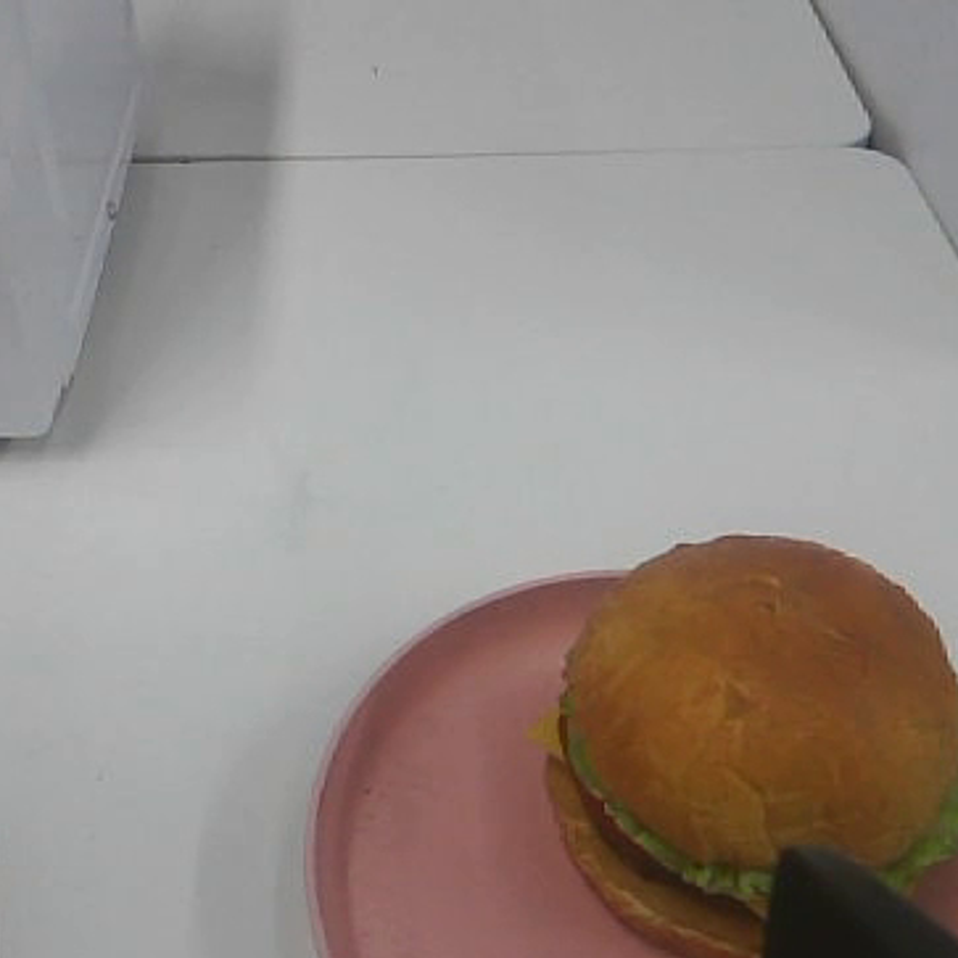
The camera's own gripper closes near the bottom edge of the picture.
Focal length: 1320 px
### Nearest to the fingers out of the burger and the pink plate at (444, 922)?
the burger

